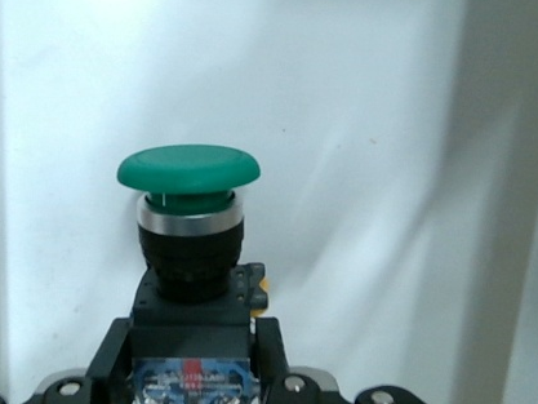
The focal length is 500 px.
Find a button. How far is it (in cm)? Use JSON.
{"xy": [189, 174], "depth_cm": 14.0}
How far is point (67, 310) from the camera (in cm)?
25.9
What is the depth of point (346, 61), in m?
0.238
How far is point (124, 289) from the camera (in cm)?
25.7
